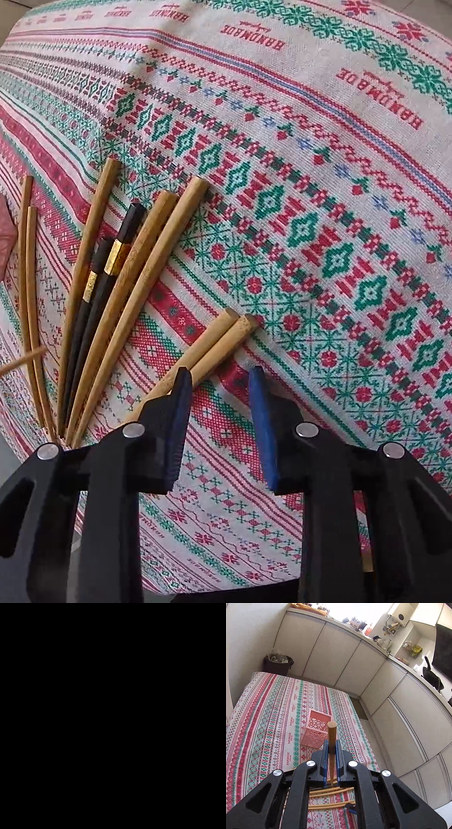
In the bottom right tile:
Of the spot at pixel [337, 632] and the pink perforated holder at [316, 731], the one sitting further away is the spot at pixel [337, 632].
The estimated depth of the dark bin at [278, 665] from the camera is 0.67 m.
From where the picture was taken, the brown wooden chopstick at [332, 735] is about 0.10 m away.
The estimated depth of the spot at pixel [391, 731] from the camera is 0.90 m.
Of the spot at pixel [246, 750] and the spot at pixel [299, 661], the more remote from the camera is the spot at pixel [299, 661].
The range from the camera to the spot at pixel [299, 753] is 0.30 m.
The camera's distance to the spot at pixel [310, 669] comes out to 1.02 m.
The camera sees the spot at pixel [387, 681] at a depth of 1.03 m.
